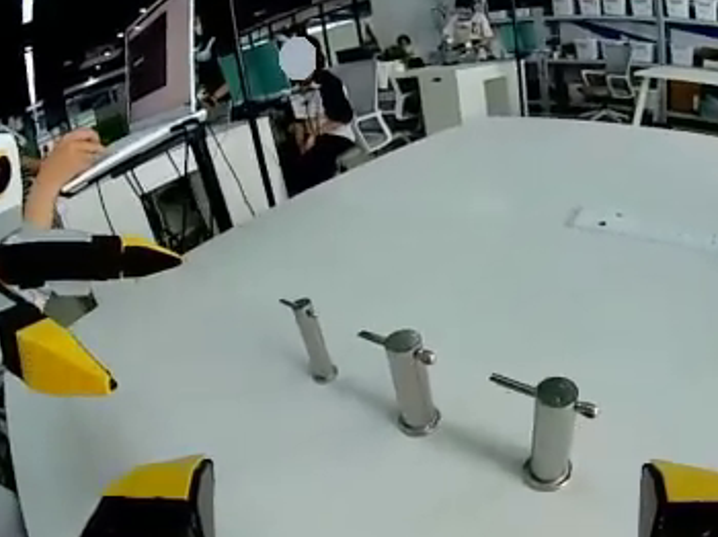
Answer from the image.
<question>does pixel (x=569, y=314) exceed 20 cm in distance from the camera
1: Yes
2: No</question>
<answer>1: Yes</answer>
<question>Order pixel (x=249, y=525) and pixel (x=158, y=167) by distance to the camera: which is closest?
1: pixel (x=249, y=525)
2: pixel (x=158, y=167)</question>
<answer>1: pixel (x=249, y=525)</answer>
<question>If I'm looking through this camera, how far away is pixel (x=513, y=154)?
1: 33.9 cm
2: 152.7 cm
3: 72.0 cm</question>
<answer>3: 72.0 cm</answer>
<question>Pixel (x=622, y=56) closer than 600 cm to the lens?
1: Yes
2: No</question>
<answer>1: Yes</answer>
<question>At what distance from the camera does pixel (x=636, y=476) appear?
1: 8.9 cm
2: 17.4 cm</question>
<answer>2: 17.4 cm</answer>
